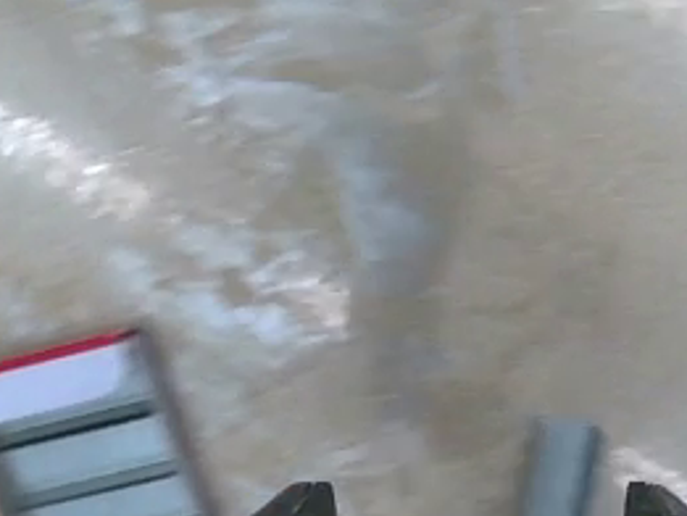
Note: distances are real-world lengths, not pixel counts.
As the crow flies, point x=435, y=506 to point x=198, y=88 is 9.4 centimeters.
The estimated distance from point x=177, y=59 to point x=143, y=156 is 1.9 centimeters.
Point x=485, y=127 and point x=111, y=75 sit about 7.0 centimeters from each other.
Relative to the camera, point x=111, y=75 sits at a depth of 20.3 centimeters.
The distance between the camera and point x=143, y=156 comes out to 20.5 centimeters.
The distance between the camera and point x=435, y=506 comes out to 21.1 centimeters.
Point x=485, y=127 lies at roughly 19.5 centimeters from the camera.
